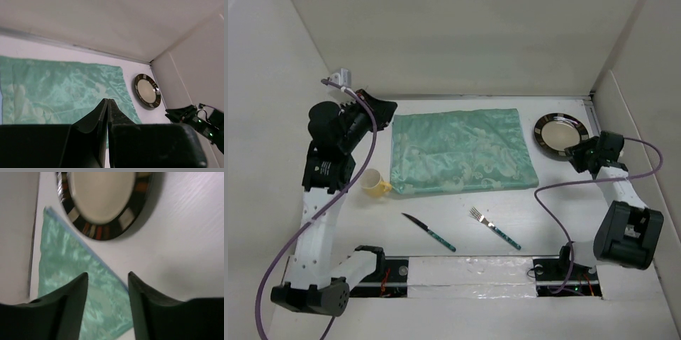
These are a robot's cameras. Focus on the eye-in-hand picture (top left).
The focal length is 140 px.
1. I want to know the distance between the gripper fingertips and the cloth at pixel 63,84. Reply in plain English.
It measures 43.3 centimetres.
